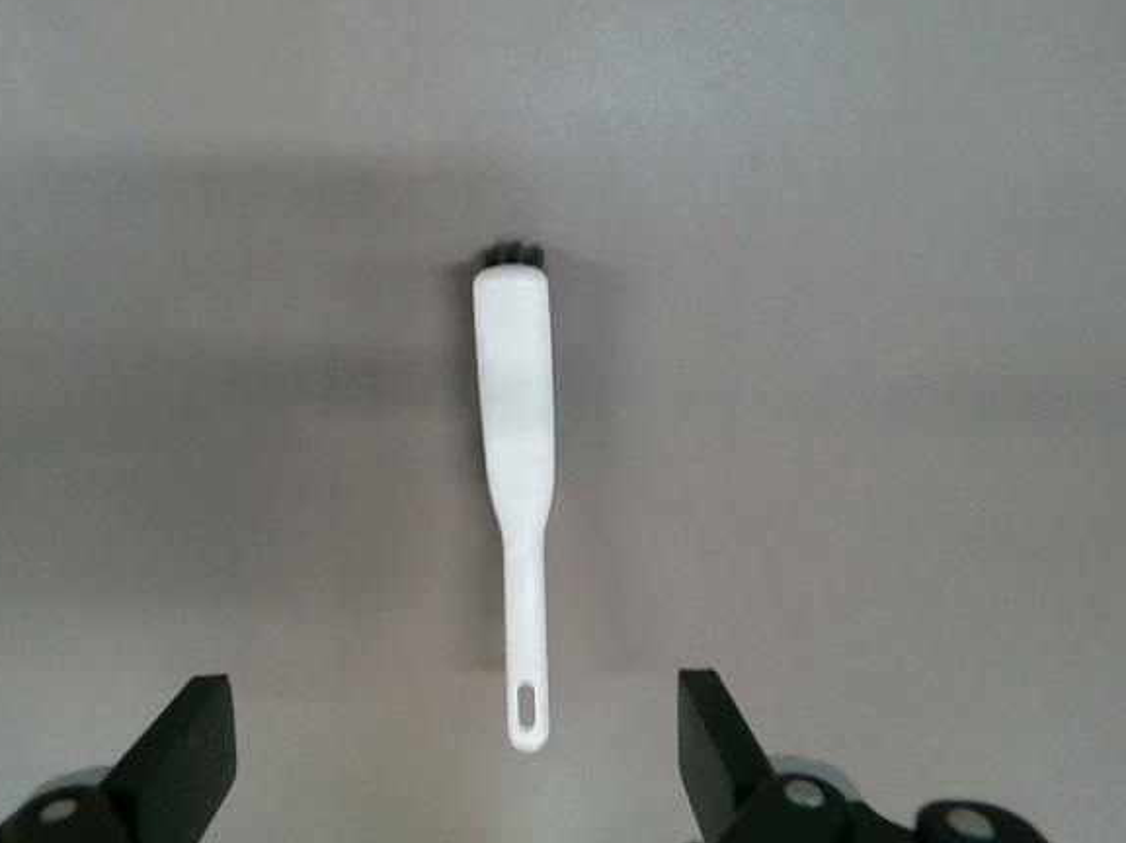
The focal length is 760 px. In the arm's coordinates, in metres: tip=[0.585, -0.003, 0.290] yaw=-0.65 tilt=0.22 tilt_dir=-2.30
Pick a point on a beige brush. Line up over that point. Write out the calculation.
Beige brush: pixel (516, 428)
Spot straight below the gripper: (488, 368)
Offset right in the picture ≈ 0.014 m
Offset up in the picture ≈ -0.033 m
Picture right, in the arm's axes = (cos(yaw), sin(yaw)) = (cos(-0.65), sin(-0.65)) = (0.796, -0.605)
Picture up, in the arm's axes = (-sin(yaw), cos(yaw)) = (0.605, 0.796)
Move = offset right × picture right + offset up × picture up = 0.014 × (0.796, -0.605) + (-0.033) × (0.605, 0.796) = (-0.009, -0.035) m
Goal = tip + move = (0.585, -0.003) + (-0.009, -0.035) = (0.576, -0.038) m
Length of the move = √((-0.009)² + (-0.035)²) = 0.036 m
Lined up before moving (within 0.02 m)? 0.036 ≥ 0.02, so no
